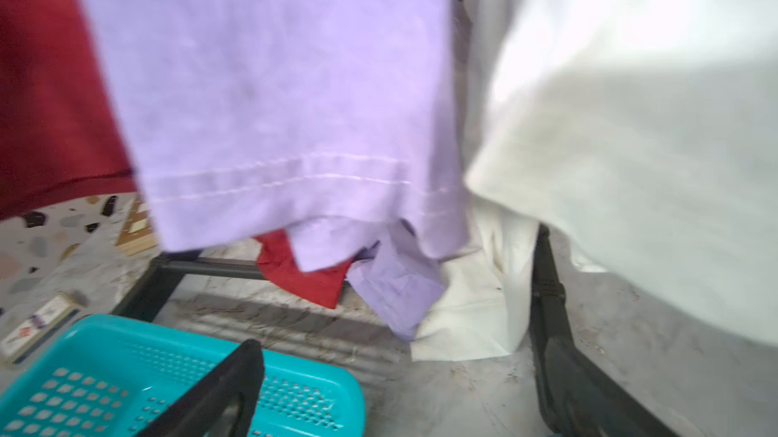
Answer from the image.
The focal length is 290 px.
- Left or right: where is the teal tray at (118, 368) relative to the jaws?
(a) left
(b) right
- (a) left
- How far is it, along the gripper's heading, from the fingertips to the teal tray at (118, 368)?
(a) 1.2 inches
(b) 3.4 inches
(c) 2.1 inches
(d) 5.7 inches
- (d) 5.7 inches
